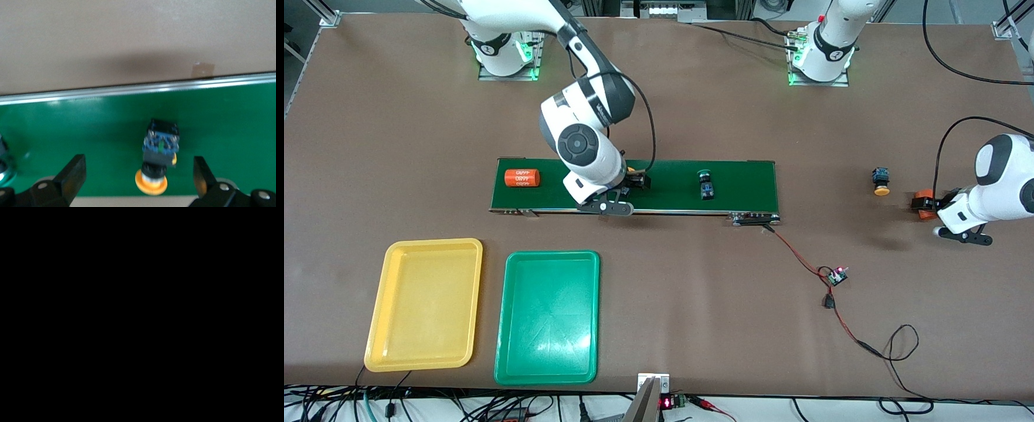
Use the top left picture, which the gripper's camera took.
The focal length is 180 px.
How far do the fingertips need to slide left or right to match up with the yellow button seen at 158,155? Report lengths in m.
0.017 metres right.
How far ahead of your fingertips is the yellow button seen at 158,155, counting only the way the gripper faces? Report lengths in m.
Roughly 0.022 metres.
